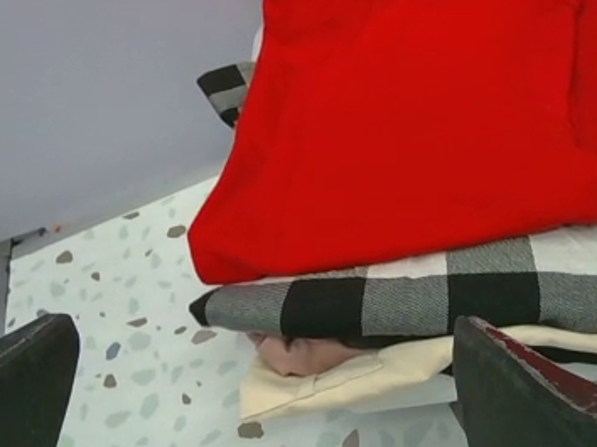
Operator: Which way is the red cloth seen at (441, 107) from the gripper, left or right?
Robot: right
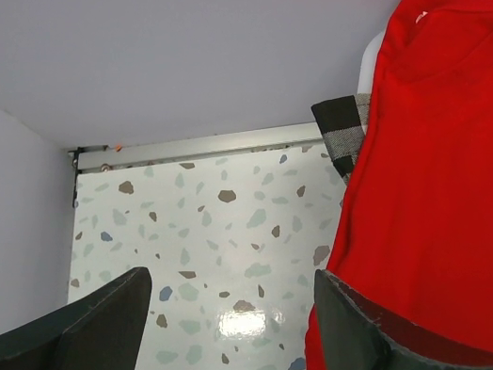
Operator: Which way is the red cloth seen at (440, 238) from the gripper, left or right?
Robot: right
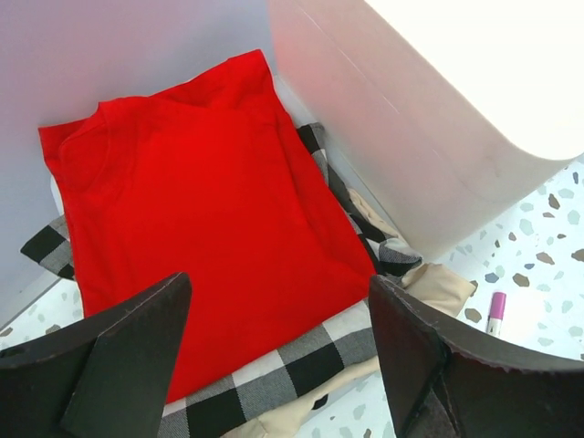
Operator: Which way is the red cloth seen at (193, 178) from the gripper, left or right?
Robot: left
